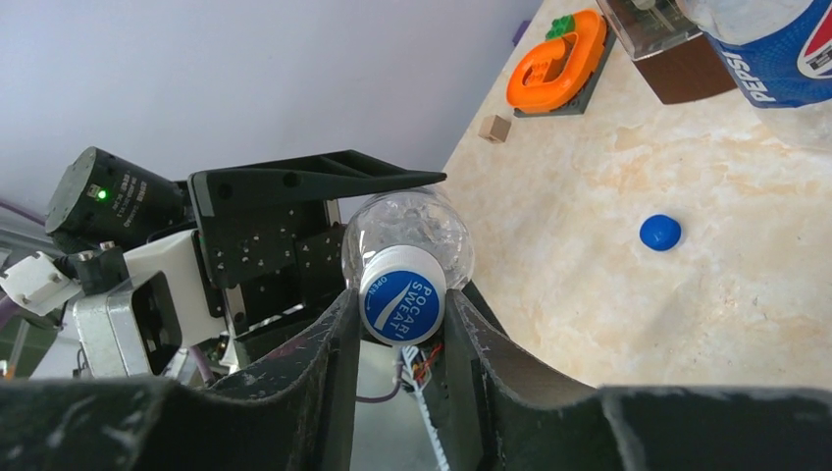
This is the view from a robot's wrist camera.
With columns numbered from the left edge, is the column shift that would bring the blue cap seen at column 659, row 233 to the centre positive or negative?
Negative
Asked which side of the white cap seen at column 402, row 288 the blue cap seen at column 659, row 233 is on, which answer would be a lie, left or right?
Left
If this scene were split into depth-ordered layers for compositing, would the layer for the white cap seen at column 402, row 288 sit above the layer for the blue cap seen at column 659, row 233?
Yes
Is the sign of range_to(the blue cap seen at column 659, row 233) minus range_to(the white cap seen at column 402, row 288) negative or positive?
Positive
